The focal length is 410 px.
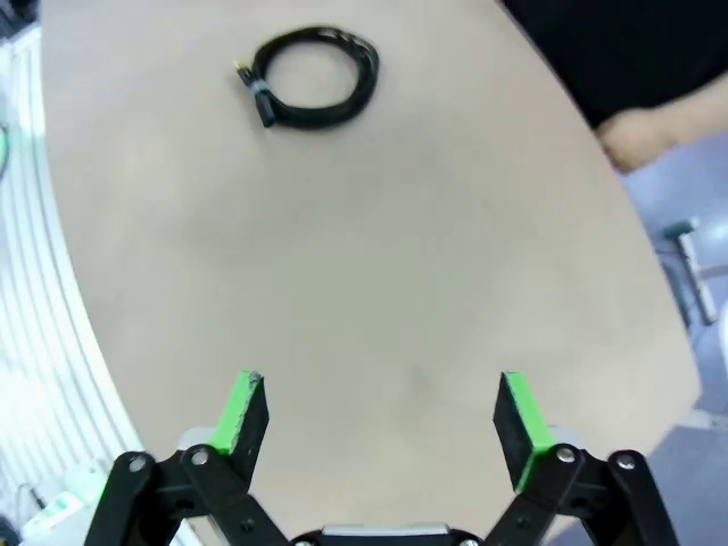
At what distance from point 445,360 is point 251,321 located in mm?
180

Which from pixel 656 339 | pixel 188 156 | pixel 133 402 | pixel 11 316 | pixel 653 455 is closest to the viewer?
pixel 133 402

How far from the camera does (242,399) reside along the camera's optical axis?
11.8cm

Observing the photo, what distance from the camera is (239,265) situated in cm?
36.5

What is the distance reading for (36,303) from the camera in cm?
46.4

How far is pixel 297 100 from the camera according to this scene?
0.398m

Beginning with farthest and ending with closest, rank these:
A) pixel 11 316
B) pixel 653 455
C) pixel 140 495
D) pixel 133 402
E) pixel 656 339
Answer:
pixel 653 455
pixel 11 316
pixel 656 339
pixel 133 402
pixel 140 495

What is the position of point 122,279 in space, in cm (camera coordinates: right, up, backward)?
(-23.5, 0.3, -34.9)

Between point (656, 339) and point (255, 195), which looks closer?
point (255, 195)

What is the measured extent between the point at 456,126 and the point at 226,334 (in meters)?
0.314

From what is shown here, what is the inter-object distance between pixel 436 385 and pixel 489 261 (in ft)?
0.432

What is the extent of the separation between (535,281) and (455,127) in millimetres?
182

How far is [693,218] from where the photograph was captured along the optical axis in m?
1.306

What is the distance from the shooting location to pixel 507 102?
0.430m

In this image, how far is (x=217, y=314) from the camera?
14.02 inches

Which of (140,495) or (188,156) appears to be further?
(188,156)

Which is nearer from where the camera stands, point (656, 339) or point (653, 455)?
point (656, 339)

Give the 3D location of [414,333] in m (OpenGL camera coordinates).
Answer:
(0.044, -0.047, -0.375)

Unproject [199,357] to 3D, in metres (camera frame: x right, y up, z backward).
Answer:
(-0.151, -0.068, -0.348)

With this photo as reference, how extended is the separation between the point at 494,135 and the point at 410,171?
0.111m

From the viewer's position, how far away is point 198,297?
0.356 metres

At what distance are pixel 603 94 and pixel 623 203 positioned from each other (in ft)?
0.555

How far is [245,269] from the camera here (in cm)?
36.6
